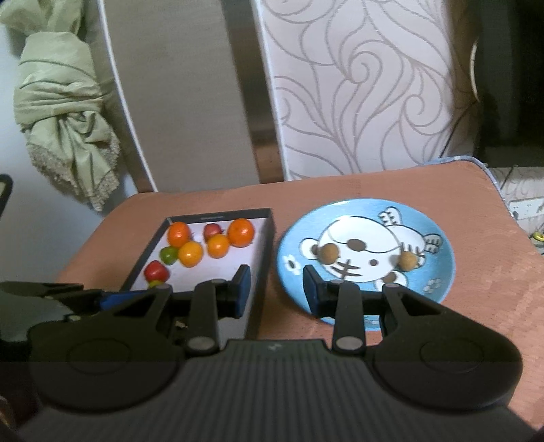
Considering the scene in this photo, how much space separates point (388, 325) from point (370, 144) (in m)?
0.547

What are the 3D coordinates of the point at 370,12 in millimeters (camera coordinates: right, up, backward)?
(196, 405, -375)

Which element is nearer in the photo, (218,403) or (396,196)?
(218,403)

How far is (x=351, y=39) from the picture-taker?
16.48 inches

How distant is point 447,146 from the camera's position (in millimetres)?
512

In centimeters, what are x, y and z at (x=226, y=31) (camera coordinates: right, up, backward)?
(-9.3, 33.4, -38.4)

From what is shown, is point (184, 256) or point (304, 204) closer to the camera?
point (184, 256)

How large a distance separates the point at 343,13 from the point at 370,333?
0.546 m

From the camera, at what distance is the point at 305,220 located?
335 millimetres

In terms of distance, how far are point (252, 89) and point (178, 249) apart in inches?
12.55

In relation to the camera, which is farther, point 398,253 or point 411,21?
point 411,21

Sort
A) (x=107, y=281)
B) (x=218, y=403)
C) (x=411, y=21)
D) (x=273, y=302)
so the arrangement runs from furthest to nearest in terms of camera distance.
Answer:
(x=411, y=21) > (x=107, y=281) > (x=273, y=302) > (x=218, y=403)

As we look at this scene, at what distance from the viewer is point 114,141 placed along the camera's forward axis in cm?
49.5

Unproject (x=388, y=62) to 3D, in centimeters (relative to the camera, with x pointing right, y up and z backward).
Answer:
(24.0, 31.3, -43.6)

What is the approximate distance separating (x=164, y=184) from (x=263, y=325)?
47.9 centimetres

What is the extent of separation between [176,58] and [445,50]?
0.590m

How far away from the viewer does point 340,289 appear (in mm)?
90

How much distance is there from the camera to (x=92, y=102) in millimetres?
421

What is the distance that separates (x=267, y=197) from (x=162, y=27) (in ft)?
1.373

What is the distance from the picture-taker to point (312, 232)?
1.100 ft

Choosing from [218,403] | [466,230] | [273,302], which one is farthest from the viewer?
[466,230]

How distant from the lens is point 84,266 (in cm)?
37.1

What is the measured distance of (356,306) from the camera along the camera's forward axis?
0.076 metres
